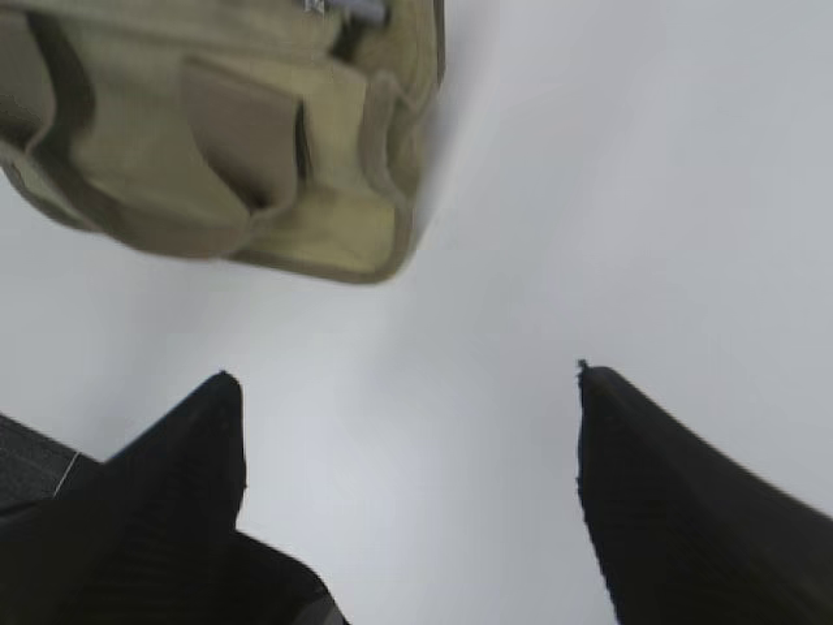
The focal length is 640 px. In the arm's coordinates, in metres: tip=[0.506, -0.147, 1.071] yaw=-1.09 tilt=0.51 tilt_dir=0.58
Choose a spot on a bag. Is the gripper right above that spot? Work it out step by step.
Bag: pixel (247, 130)
Where the gripper would land: (430, 365)
Error right in the picture ≈ -0.071 m
Error up in the picture ≈ 0.100 m
Picture right, in the arm's axes = (cos(yaw), sin(yaw)) = (cos(-1.09), sin(-1.09)) = (0.462, -0.887)
Picture up, in the arm's axes = (-sin(yaw), cos(yaw)) = (0.887, 0.462)
Move = error right × picture right + error up × picture up = -0.071 × (0.462, -0.887) + 0.100 × (0.887, 0.462) = (0.056, 0.109) m
Target = tip + move = (0.506, -0.147) + (0.056, 0.109) = (0.562, -0.038) m
Length of the move = √(0.056² + 0.109²) = 0.123 m
Lined up (within 0.02 m)? 0.123 ≥ 0.02, so no
